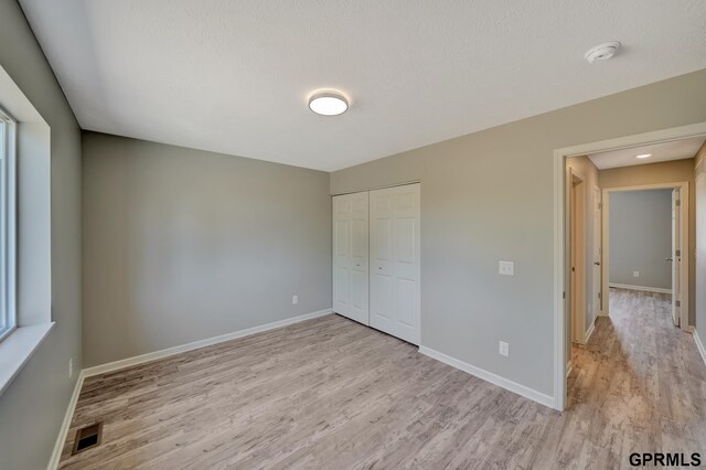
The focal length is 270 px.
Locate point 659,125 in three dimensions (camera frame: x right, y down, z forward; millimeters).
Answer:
(1968, -706, 1752)

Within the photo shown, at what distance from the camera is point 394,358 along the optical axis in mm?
3051

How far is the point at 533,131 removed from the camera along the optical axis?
2.29m

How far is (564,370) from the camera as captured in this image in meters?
2.14

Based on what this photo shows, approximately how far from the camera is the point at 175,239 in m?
3.13

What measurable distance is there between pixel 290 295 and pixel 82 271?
229 centimetres

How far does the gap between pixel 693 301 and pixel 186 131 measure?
6.54 meters

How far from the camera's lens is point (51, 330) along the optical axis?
1.63 meters

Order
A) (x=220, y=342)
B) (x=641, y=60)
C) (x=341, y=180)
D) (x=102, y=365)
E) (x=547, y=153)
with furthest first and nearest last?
(x=341, y=180)
(x=220, y=342)
(x=102, y=365)
(x=547, y=153)
(x=641, y=60)

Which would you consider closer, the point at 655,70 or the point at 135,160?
the point at 655,70

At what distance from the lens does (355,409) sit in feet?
7.18

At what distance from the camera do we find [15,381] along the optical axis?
47.3 inches

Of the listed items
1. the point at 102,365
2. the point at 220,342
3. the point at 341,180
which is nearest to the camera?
the point at 102,365

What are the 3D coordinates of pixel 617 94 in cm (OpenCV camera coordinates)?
(183, -98, 189)

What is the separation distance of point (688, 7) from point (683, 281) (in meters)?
4.24

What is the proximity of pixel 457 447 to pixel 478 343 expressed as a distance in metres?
1.07

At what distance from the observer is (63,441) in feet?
5.91

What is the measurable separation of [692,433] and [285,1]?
3611mm

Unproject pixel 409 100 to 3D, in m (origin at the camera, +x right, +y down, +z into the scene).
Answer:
(0.43, -1.00, 2.04)

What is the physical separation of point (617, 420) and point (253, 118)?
372 centimetres

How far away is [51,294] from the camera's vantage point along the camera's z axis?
1664 millimetres

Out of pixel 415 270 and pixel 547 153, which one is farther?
pixel 415 270

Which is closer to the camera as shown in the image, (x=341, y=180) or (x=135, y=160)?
(x=135, y=160)
